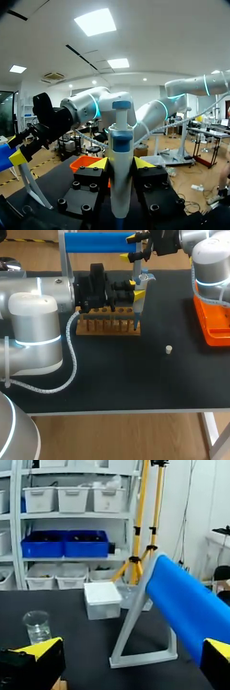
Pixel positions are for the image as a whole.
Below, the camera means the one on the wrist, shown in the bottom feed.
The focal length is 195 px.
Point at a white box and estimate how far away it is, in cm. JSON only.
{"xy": [104, 599], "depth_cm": 56.9}
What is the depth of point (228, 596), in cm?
166.8
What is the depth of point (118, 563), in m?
2.35
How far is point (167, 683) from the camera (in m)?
0.37
